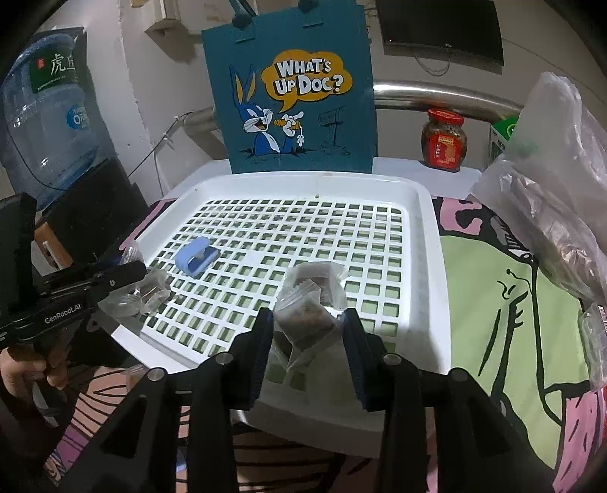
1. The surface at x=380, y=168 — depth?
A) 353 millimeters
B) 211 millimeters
A)
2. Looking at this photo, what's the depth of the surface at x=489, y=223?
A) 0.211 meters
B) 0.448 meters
A)
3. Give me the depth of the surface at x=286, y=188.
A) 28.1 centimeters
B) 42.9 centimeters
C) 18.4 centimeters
A)
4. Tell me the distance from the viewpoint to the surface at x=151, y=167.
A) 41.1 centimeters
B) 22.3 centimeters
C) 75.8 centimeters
A)
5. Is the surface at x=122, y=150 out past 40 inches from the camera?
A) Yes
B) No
B)
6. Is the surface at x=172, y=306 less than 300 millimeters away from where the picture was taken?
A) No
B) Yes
B)
